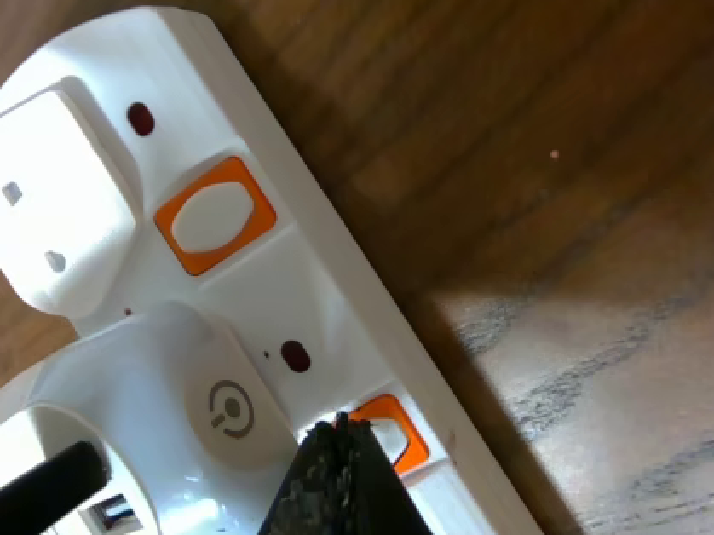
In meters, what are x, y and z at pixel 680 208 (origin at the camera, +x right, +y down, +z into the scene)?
(0.054, -0.010, 0.097)

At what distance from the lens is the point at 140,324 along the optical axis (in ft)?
0.29

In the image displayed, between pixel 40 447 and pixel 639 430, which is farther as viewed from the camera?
pixel 639 430

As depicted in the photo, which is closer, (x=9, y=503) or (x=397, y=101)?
(x=9, y=503)

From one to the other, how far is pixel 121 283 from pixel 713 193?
112 mm

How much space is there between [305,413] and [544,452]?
5.2 centimetres

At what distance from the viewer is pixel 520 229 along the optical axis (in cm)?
10.8

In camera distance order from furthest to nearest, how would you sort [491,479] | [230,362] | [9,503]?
[491,479], [230,362], [9,503]

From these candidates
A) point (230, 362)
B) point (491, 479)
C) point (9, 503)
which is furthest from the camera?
point (491, 479)

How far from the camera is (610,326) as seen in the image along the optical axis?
10.7cm

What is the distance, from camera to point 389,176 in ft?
0.38

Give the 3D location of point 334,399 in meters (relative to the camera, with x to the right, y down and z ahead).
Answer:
(-0.005, 0.026, 0.109)

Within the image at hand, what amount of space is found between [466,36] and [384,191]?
0.107ft

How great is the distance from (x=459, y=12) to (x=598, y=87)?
28 millimetres

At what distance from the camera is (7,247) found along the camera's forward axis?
12.3 centimetres

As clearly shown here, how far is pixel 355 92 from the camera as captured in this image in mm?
112

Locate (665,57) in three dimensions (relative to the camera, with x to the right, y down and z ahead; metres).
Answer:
(0.049, -0.033, 0.092)

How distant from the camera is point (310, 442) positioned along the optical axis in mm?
92

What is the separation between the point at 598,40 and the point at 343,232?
0.06 m

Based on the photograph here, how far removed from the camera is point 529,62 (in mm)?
99

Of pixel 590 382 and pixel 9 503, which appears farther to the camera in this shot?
pixel 590 382

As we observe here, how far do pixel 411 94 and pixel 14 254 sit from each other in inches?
3.79

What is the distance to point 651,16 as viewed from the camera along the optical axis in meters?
0.09
